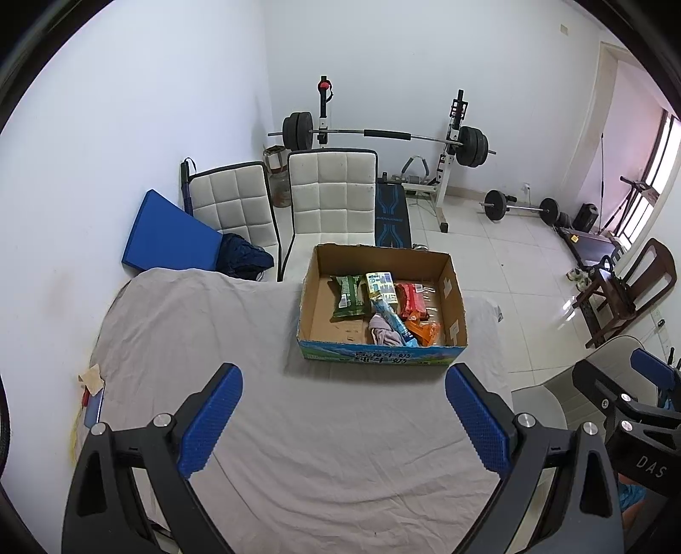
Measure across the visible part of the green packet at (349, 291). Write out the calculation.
Actual size ≈ 10.0 cm
Edge pixels: (349, 275), (349, 316)
Apparent size = 316 - 275 = 41 px
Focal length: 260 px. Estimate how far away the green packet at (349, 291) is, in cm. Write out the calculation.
Depth = focal length · actual size / apparent size = 260 · 10.0 / 41 = 63.4 cm
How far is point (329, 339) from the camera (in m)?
0.576
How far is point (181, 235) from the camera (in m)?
0.815
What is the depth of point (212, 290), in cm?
64.1
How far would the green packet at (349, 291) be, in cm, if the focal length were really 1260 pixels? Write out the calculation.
Depth = focal length · actual size / apparent size = 1260 · 10.0 / 41 = 307.3 cm
